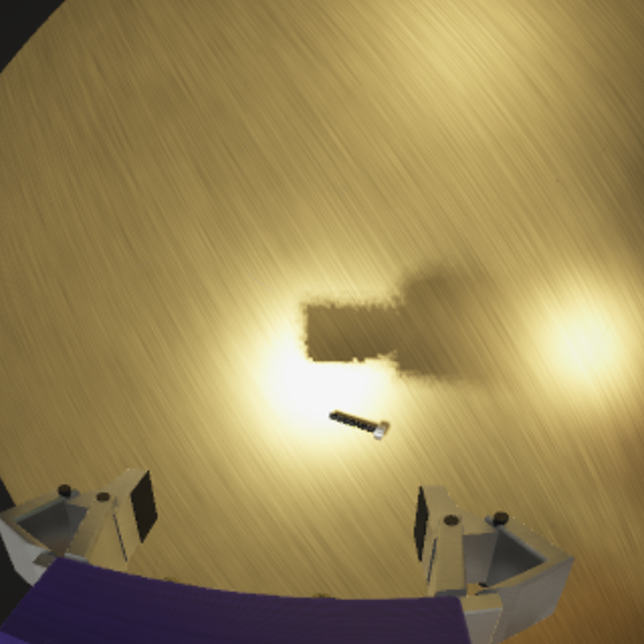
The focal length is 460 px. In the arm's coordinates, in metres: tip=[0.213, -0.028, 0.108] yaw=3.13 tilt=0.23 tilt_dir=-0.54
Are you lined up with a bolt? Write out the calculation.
Bolt: pixel (360, 424)
Where the gripper would land: (350, 407)
Offset right in the image: about 0.007 m
Offset up in the image: about -0.009 m
Image right, in the arm's axes = (cos(yaw), sin(yaw)) = (cos(3.13), sin(3.13)) = (-1.000, 0.012)
Image up, in the arm's axes = (-sin(yaw), cos(yaw)) = (-0.012, -1.000)
Move = offset right * image right + offset up * image up = 0.007 * (-1.000, 0.012) + (-0.009) * (-0.012, -1.000) = (-0.007, 0.009) m
Target = tip + move = (0.213, -0.028) + (-0.007, 0.009) = (0.206, -0.019) m
Length of the move = sqrt((-0.007)^2 + 0.009^2) = 0.011 m
Lined up (within 0.02 m)? 0.011 < 0.02, so yes
